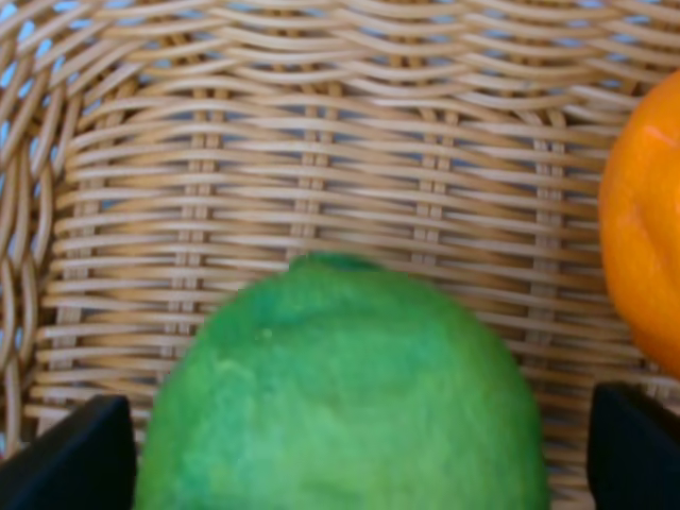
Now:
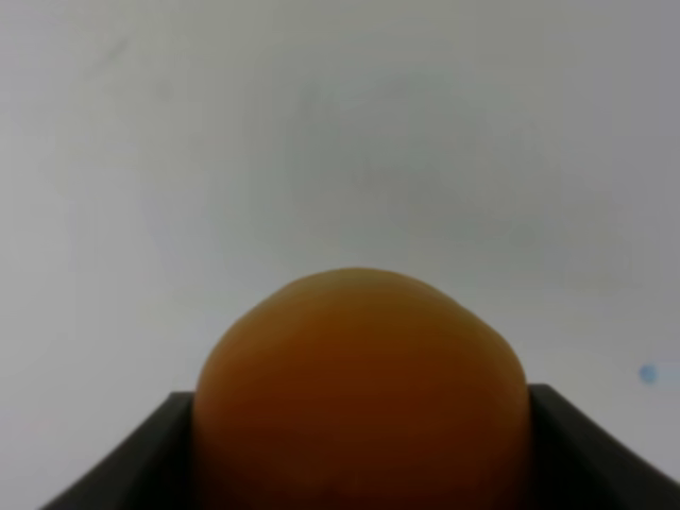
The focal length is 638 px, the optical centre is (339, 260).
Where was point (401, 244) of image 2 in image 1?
out of view
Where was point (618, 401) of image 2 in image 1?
out of view
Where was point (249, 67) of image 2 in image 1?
out of view
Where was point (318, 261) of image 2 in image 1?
out of view
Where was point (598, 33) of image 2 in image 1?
out of view
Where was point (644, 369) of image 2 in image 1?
out of view
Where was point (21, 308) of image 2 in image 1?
out of view
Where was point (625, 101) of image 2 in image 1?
out of view
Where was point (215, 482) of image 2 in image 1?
on the gripper
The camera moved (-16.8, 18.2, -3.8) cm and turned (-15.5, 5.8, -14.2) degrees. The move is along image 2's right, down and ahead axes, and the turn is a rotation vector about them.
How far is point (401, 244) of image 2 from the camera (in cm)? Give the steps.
In image 1: out of view, so can't triangulate
Estimated depth ≈ 23.5 cm
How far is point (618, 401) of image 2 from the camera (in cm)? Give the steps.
In image 1: out of view, so can't triangulate
Estimated depth ≈ 26.1 cm
